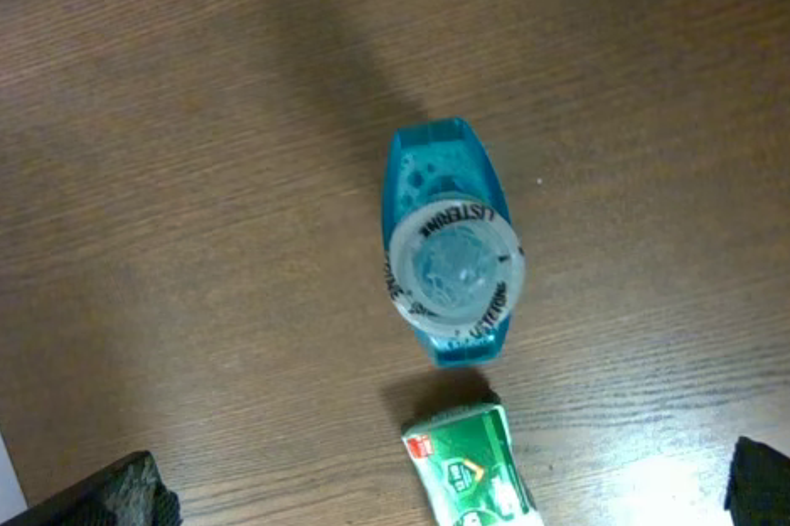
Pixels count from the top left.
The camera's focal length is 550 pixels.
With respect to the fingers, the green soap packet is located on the right.
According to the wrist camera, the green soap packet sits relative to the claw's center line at 0.162 m down.
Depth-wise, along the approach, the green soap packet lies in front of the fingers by 0.138 m.
